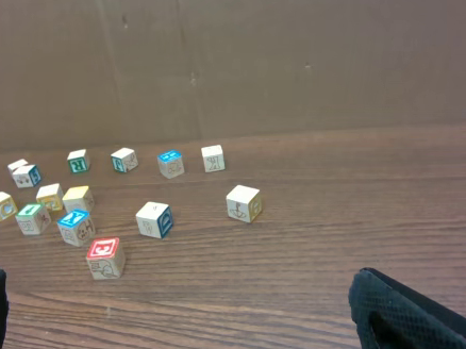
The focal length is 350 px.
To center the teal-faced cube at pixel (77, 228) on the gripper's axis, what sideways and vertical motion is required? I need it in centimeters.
Left by 13.2 cm, down by 17.6 cm

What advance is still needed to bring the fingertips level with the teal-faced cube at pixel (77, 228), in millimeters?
267 mm

